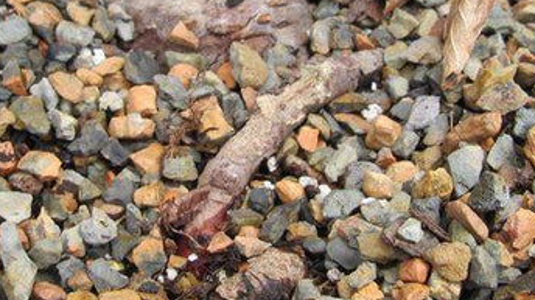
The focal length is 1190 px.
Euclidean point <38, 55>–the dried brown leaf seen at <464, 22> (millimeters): 87
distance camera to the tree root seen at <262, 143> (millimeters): 230
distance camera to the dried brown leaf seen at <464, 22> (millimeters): 241
